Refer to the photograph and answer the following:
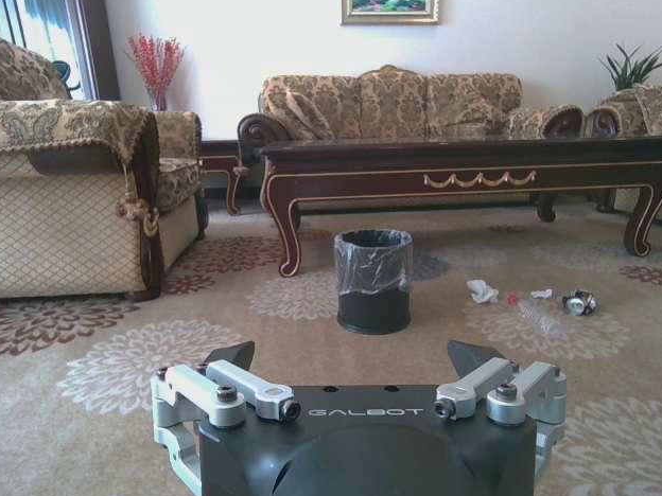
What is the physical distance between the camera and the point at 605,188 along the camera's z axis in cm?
170.9

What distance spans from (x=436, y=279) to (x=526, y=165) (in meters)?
0.575

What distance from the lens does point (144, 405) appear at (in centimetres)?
87.3

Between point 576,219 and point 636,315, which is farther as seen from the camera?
point 576,219

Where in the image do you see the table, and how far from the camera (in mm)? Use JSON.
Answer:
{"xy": [467, 169], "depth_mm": 1633}

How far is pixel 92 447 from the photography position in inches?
31.13

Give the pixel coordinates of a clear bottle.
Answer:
[536, 315]

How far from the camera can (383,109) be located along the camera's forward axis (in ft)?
10.688

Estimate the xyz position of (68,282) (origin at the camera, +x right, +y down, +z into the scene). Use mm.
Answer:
(-885, 117, 1397)

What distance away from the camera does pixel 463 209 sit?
2907 mm

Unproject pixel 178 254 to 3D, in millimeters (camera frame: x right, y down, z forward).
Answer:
(-666, 31, 1826)

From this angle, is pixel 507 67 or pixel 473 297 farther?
pixel 507 67

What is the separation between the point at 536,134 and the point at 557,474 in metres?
2.566

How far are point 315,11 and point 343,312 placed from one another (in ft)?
9.558

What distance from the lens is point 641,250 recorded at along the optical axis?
5.938 ft

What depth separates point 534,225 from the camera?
2.409m

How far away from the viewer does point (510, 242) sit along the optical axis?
208.3cm

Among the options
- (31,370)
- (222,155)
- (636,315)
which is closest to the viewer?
(31,370)

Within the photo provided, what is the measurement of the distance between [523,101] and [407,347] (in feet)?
10.644

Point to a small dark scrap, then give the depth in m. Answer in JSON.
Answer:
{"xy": [580, 303], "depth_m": 1.274}
